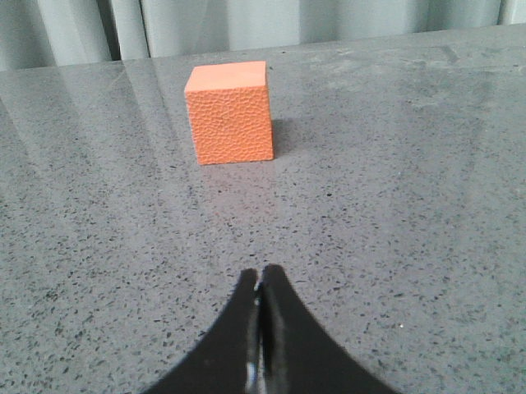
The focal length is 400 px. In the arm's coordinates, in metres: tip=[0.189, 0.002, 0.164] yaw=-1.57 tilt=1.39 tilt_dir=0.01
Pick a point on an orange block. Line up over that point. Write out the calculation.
Orange block: at (230, 113)
Going straight down, the gripper lands: below the picture
Gap right in the picture ~ -0.026 m
Gap up in the picture ~ 0.195 m
Picture right, in the arm's axes = (cos(yaw), sin(yaw)) = (cos(-1.57), sin(-1.57)) = (0.001, -1.000)
Picture up, in the arm's axes = (-sin(yaw), cos(yaw)) = (1.000, 0.001)
Move = gap right * picture right + gap up * picture up = -0.026 * (0.001, -1.000) + 0.195 * (1.000, 0.001) = (0.195, 0.026) m
Target = tip + move = (0.189, 0.002) + (0.195, 0.026) = (0.384, 0.028) m
Distance to move = sqrt(0.195**2 + 0.026**2) = 0.197 m
Already lined up (within 0.02 m)? 0.197 >= 0.02, so no
